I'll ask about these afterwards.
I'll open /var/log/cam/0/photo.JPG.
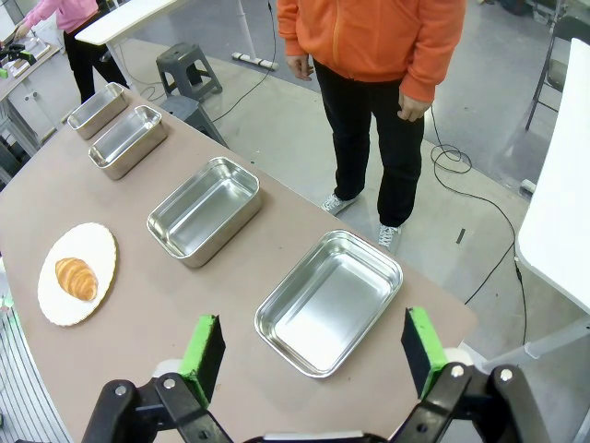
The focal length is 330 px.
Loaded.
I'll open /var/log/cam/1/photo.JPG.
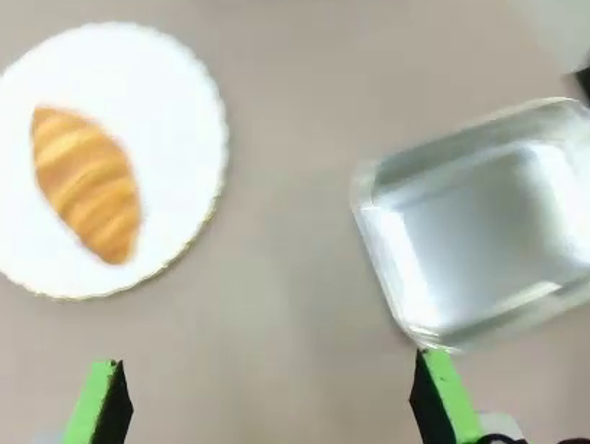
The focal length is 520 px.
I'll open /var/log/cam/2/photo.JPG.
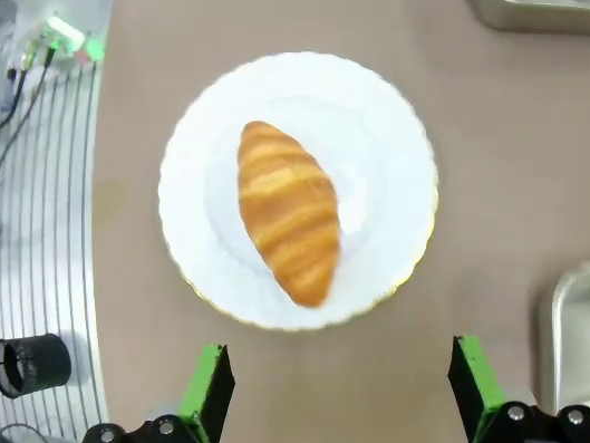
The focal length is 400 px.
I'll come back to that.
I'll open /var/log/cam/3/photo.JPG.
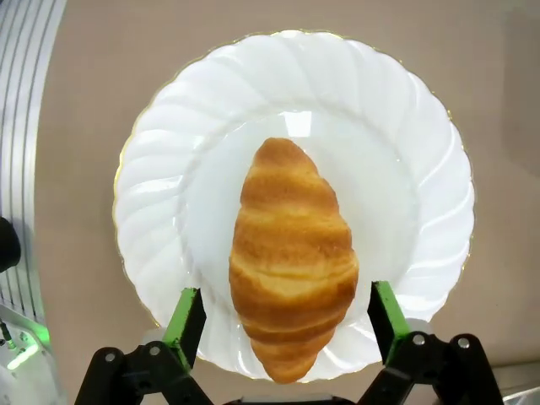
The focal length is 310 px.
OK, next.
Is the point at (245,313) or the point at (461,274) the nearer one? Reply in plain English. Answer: Of the point at (245,313) and the point at (461,274), nearest the camera position is the point at (245,313).
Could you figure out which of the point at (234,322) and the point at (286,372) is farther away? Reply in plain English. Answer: Between the point at (234,322) and the point at (286,372), the greater distance from the camera belongs to the point at (234,322).
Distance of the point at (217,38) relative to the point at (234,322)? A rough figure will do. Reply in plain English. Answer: The distance of the point at (234,322) from the point at (217,38) is about 7 in.
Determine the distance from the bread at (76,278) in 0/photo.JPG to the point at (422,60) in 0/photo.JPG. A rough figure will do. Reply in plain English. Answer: Between the bread at (76,278) in 0/photo.JPG and the point at (422,60) in 0/photo.JPG, the distance is 33 in.
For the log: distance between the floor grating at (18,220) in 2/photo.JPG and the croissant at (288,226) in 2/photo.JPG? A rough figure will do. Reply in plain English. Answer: The real-world distance between the floor grating at (18,220) in 2/photo.JPG and the croissant at (288,226) in 2/photo.JPG is approximately 21 in.
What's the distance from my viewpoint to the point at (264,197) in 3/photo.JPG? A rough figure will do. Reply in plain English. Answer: The z-distance from the camera to the point at (264,197) in 3/photo.JPG is 6 in.
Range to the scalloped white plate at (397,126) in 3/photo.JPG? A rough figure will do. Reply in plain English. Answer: The scalloped white plate at (397,126) in 3/photo.JPG lies at roughly 6 in from the camera.
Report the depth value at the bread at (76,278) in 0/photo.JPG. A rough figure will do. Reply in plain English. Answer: Along the camera's viewing axis, the bread at (76,278) in 0/photo.JPG is 20 in out.
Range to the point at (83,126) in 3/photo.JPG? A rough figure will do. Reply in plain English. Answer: Judging by eye, the point at (83,126) in 3/photo.JPG is 7 in from the camera.
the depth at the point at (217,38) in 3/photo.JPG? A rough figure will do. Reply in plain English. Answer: Looking through the camera, the point at (217,38) in 3/photo.JPG is about 6 in away.
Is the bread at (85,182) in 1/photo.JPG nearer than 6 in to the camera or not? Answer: nope
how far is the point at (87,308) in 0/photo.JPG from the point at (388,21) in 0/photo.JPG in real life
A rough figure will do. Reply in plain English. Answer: Measured point to point, the point at (388,21) in 0/photo.JPG and the point at (87,308) in 0/photo.JPG are 32 in apart.
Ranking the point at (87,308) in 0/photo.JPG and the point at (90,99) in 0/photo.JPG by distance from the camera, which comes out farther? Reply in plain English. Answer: Between the point at (87,308) in 0/photo.JPG and the point at (90,99) in 0/photo.JPG, the greater distance from the camera belongs to the point at (90,99) in 0/photo.JPG.
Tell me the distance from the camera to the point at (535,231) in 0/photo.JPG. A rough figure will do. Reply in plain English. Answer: The camera's distance to the point at (535,231) in 0/photo.JPG comes out to 18 in.
